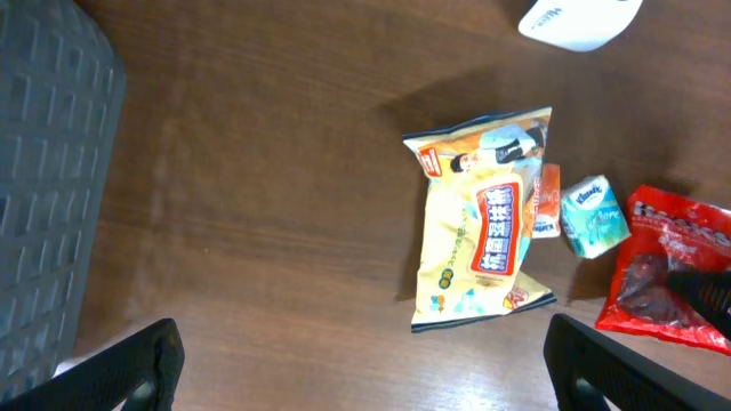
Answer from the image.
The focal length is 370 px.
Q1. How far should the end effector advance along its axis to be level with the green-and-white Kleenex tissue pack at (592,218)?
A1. The green-and-white Kleenex tissue pack at (592,218): 26.5 centimetres.

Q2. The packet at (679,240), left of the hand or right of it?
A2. It's right for the packet at (679,240).

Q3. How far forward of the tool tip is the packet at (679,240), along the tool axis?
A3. 26.0 centimetres in the pointing direction.

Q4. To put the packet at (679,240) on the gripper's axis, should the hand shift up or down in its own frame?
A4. To aim directly at the packet at (679,240), the end effector must shift, in its own frame, down.

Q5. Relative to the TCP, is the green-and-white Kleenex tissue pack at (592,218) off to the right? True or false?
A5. true

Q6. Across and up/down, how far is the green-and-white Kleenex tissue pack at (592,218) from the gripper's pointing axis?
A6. You'd move 23.2 centimetres to the right and 10.6 centimetres down.

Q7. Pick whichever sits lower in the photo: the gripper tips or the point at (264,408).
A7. In the photo, the point at (264,408) appears lower than the gripper tips.

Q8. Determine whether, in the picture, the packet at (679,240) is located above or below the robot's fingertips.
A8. In the picture, the packet at (679,240) is above the robot's fingertips.

